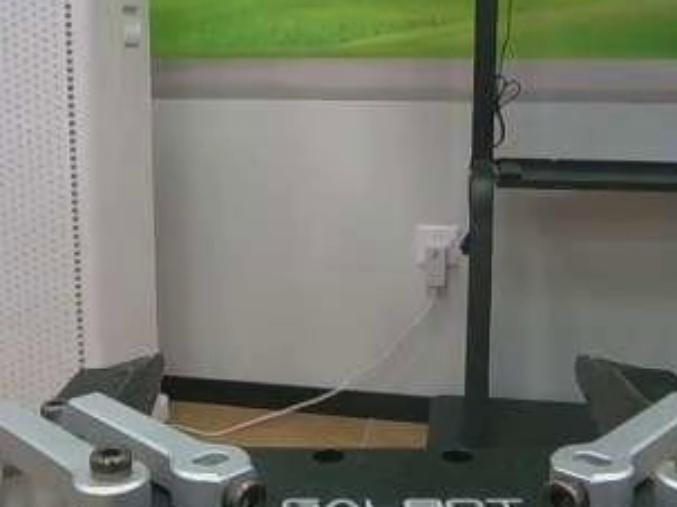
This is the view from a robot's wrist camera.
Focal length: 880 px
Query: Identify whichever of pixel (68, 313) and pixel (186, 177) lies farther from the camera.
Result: Pixel (186, 177).
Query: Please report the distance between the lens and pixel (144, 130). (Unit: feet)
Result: Around 5.2 feet.
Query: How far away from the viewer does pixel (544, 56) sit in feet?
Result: Around 5.6 feet.
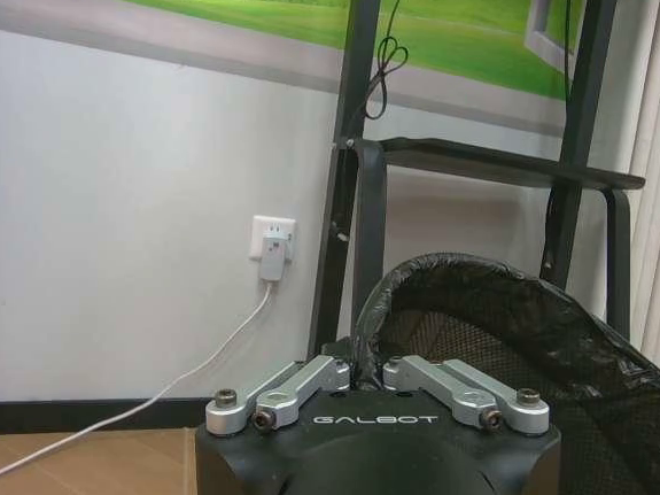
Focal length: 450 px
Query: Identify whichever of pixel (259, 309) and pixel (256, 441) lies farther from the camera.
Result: Pixel (259, 309).
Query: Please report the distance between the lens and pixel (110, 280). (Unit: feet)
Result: Around 2.7 feet.
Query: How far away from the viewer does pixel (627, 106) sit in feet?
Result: Around 3.1 feet.
